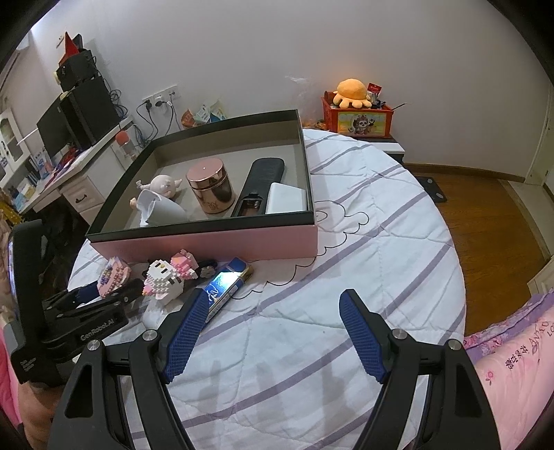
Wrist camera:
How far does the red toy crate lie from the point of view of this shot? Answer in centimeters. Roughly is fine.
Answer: 81
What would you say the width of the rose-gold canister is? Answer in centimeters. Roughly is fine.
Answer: 4
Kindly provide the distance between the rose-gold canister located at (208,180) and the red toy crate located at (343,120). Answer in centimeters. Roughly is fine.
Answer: 85
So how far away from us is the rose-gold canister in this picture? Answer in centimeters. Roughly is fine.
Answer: 20
